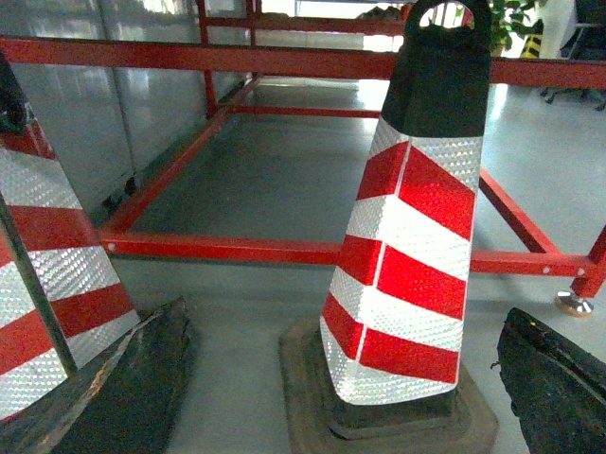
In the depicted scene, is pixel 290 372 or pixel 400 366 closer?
pixel 400 366

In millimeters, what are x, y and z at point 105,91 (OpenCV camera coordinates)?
(-607, -428, 1120)

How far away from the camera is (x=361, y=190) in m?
0.553

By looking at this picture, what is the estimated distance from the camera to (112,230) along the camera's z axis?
93.1 centimetres

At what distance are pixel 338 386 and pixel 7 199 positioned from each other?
51.0 cm

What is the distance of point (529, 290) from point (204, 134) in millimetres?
1341

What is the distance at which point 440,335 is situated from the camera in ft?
1.874

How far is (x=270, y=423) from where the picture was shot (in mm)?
670

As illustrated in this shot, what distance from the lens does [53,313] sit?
47.4 cm

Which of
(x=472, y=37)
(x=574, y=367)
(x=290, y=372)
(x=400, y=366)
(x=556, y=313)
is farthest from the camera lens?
(x=556, y=313)

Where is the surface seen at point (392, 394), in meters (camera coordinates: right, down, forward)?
(0.126, 0.250, 0.601)

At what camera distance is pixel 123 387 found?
0.073 meters

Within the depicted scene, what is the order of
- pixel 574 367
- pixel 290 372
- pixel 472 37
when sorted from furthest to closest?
pixel 290 372
pixel 472 37
pixel 574 367

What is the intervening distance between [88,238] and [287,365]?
421 millimetres

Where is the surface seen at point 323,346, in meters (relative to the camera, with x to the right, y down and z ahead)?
(0.020, 0.199, 0.688)

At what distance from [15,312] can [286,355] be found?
1.511ft

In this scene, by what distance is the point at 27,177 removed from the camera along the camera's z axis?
0.458m

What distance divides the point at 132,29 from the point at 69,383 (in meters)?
1.489

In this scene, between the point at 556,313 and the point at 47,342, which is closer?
the point at 47,342

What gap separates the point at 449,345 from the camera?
22.99 inches

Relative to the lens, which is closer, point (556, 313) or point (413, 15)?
point (413, 15)

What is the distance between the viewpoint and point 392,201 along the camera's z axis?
46.9 cm
